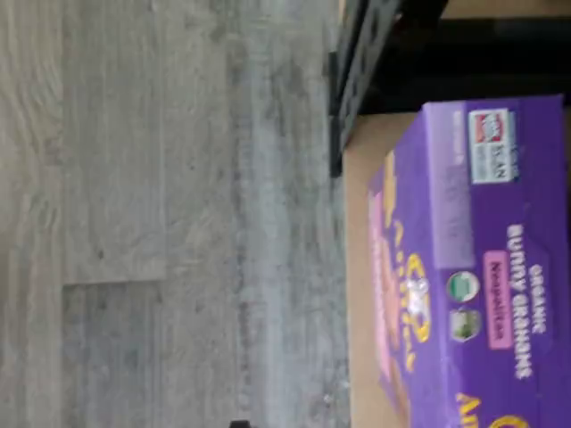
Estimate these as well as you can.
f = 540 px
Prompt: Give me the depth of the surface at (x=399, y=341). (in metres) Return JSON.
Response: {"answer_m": 0.260}

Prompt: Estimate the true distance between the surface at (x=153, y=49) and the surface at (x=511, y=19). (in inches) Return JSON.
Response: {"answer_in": 11.5}

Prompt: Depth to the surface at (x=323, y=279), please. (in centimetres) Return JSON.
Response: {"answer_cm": 45.2}

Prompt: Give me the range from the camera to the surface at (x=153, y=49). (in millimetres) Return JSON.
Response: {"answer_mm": 470}

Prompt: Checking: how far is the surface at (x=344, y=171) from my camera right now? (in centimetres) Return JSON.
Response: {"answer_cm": 38.9}

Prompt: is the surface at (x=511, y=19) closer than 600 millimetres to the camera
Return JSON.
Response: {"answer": true}

